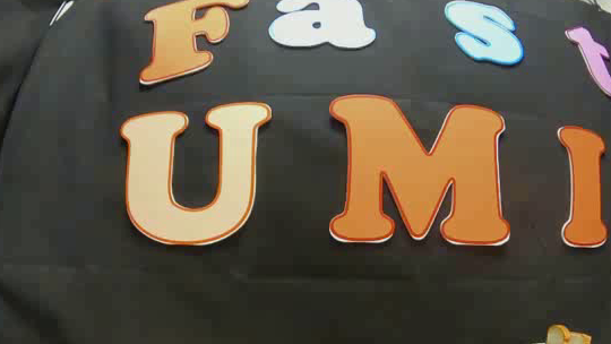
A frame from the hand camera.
1. From the viewpoint of this shot, is point (x=146, y=121) under 1400 mm away? Yes or no?
yes
2. Give the depth of point (x=393, y=49) relative to the camera. I need it in millimeters. A rough figure will do.
756 mm
3. How far would I have to move to get from point (x=481, y=162) to point (x=393, y=49) in a straight line in millimeters? A rough figure will do.
329 mm
4. camera distance: point (x=498, y=85) less than point (x=16, y=225)? Yes or no?
no
